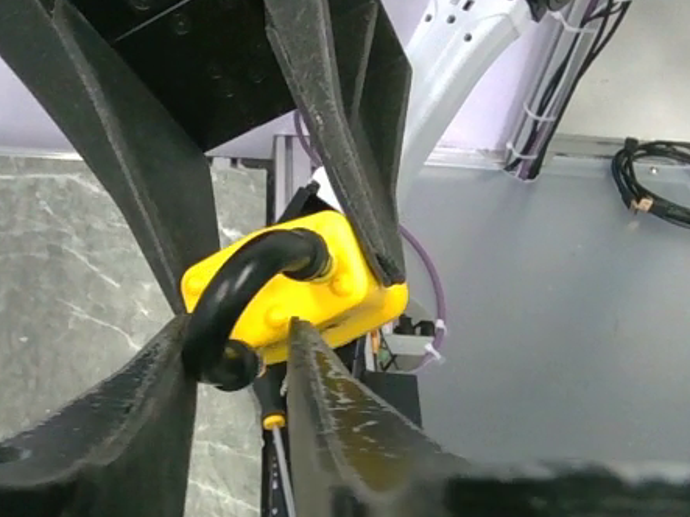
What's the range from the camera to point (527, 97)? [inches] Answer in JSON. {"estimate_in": 30.9}
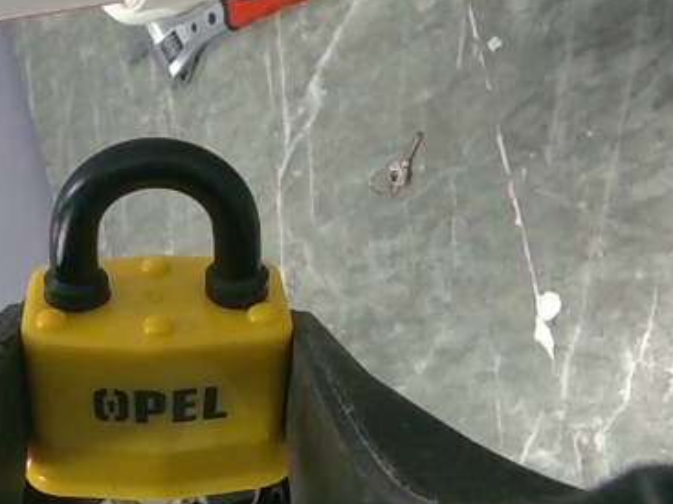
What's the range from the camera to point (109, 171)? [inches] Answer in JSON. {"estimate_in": 4.5}
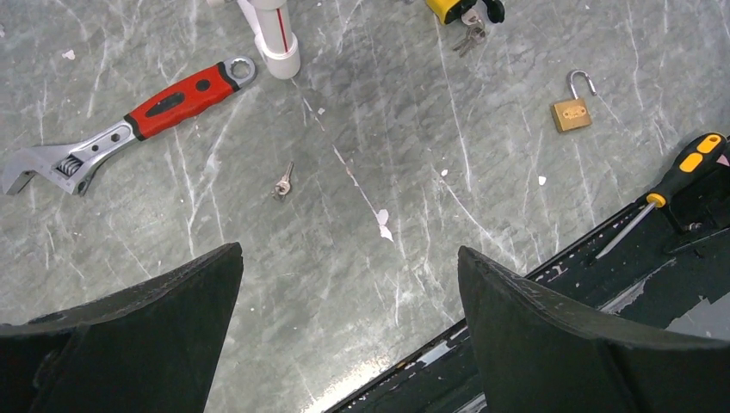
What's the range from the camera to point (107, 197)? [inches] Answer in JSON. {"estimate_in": 14.0}
